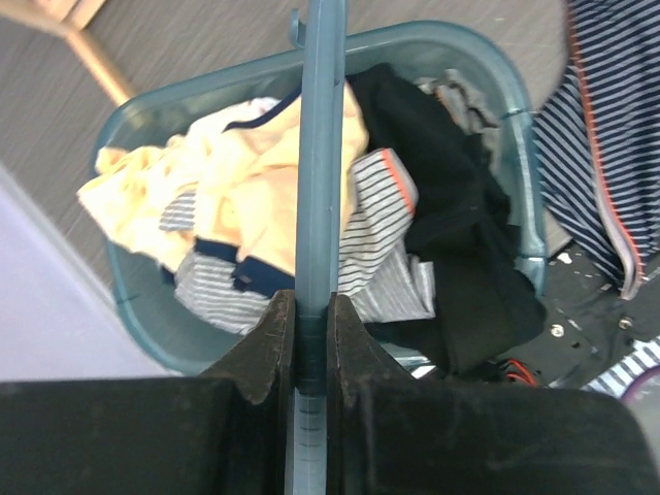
- Judge whether the spot at pixel x=7, y=286 lies more than 0.3 m away from the camera.
1. Yes
2. No
- 1
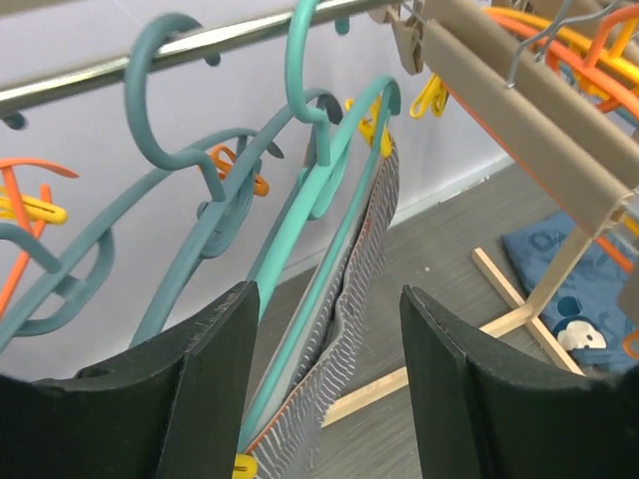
- Judge whether the spot at pixel x=70, y=81 lies more than 0.08 m away from the camera.
1. No
2. Yes
- 2
